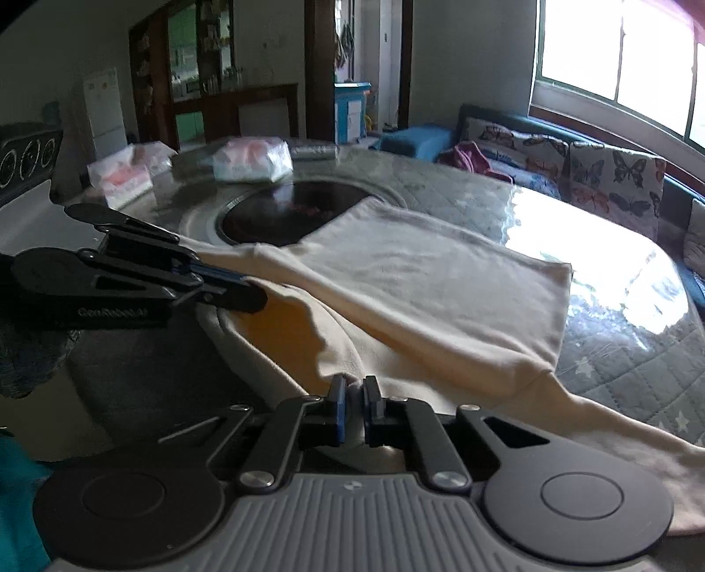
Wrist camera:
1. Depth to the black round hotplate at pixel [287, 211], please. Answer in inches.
17.5 in
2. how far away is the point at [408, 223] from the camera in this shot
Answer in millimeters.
400 mm
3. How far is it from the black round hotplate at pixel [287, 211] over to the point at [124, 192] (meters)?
0.353 m
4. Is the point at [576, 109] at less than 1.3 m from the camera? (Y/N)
N
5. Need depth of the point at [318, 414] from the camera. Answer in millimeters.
97 mm
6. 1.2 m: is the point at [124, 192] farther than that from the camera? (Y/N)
N
